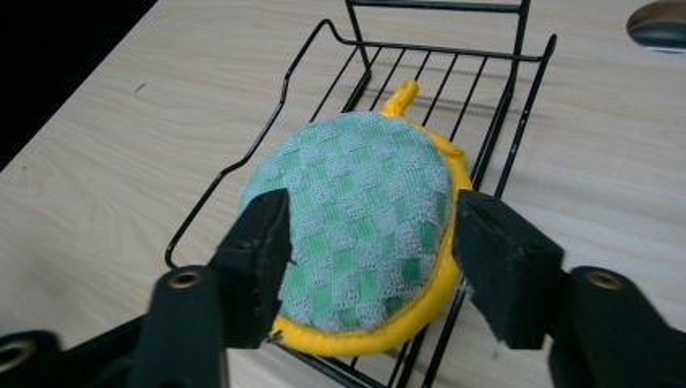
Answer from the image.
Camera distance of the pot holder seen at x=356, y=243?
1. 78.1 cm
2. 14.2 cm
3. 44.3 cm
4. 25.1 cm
2
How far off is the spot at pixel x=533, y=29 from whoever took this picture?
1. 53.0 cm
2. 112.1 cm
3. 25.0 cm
3
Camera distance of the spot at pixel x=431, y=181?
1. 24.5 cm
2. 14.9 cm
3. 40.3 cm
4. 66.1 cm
2
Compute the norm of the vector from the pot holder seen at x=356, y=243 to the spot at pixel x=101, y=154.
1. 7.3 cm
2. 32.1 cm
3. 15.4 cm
2
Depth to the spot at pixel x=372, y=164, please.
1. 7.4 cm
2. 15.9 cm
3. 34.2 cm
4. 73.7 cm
2
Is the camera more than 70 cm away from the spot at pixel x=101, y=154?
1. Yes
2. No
2
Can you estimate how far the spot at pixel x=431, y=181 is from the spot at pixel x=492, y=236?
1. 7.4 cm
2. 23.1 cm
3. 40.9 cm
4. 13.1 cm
1
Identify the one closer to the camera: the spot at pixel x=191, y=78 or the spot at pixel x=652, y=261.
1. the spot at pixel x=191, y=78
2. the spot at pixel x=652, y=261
2
